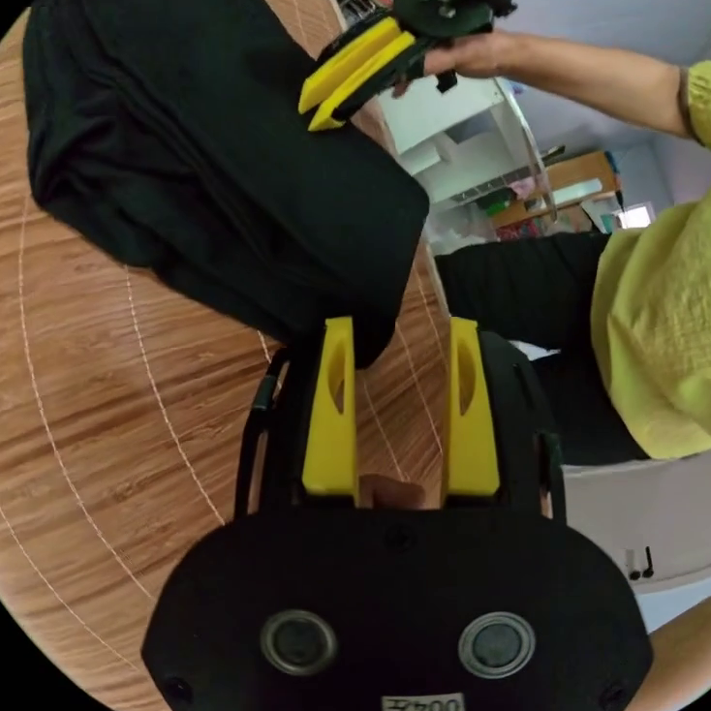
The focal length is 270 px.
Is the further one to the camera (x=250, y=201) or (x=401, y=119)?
(x=401, y=119)

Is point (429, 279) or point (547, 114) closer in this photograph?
point (429, 279)

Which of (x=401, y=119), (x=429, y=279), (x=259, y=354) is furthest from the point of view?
(x=401, y=119)

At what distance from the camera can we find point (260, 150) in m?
0.152

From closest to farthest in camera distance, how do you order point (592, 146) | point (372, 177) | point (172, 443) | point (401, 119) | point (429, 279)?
point (172, 443) < point (372, 177) < point (429, 279) < point (401, 119) < point (592, 146)

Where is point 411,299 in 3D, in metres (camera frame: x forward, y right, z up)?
(0.285, 0.060, 0.060)

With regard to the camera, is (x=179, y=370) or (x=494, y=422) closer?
(x=494, y=422)

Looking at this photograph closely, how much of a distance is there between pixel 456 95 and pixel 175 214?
4.297 feet

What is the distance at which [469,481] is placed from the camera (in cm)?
6.2

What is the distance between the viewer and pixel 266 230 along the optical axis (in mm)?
153

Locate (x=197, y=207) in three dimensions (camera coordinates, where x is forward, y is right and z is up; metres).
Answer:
(0.122, -0.089, 0.076)

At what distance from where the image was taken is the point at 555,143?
229.0cm

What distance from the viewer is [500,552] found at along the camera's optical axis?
0.043 metres

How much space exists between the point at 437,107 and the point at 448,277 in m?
1.004

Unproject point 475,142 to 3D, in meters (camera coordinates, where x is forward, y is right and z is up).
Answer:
(1.494, 0.845, 1.572)

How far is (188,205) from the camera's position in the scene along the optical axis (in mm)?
118

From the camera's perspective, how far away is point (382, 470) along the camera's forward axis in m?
0.216

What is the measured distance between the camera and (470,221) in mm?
2557

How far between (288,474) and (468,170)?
7.319 ft

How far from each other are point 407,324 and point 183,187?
0.224m

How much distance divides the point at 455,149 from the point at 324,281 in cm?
218.9

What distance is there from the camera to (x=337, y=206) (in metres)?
0.203

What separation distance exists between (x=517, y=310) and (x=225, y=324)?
461 millimetres
